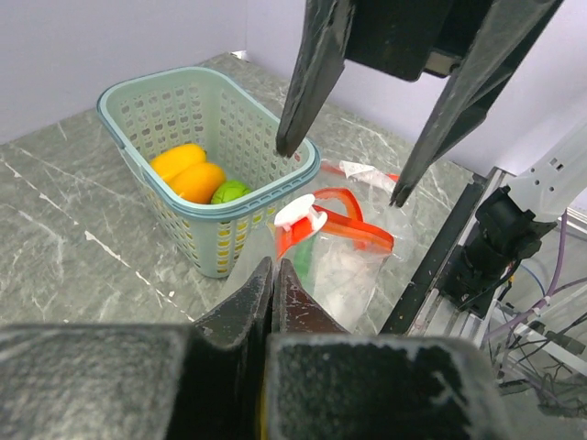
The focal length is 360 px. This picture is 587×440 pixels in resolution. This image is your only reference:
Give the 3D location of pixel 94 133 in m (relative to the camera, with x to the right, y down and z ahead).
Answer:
(-0.380, -0.171, 0.681)

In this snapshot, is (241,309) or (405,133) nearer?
(241,309)

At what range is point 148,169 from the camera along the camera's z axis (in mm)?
399

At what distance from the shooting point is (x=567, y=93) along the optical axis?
0.620m

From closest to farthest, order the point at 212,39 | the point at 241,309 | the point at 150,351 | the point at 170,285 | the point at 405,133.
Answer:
1. the point at 150,351
2. the point at 241,309
3. the point at 170,285
4. the point at 405,133
5. the point at 212,39

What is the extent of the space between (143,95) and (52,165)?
23.1cm

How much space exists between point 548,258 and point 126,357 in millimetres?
891

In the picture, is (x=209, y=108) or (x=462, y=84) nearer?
(x=462, y=84)

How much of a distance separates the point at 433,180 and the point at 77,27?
0.720 meters

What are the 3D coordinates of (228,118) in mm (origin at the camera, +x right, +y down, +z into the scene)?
(-102, -167, 575)

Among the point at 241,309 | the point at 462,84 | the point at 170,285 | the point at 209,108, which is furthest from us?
the point at 209,108

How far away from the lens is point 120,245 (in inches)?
20.73

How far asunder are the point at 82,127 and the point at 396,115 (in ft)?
2.186

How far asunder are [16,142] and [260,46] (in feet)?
2.023

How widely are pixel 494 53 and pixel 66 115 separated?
794 millimetres

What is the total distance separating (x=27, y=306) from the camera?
1.474 feet

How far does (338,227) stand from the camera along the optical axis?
0.187m

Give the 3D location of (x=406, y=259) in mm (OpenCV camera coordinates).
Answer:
(183, 60, 575)

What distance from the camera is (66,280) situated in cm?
47.9

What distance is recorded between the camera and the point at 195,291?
1.620 feet

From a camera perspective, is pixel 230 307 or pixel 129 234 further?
pixel 129 234

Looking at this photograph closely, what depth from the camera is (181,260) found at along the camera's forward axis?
0.522 metres

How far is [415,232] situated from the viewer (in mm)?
621
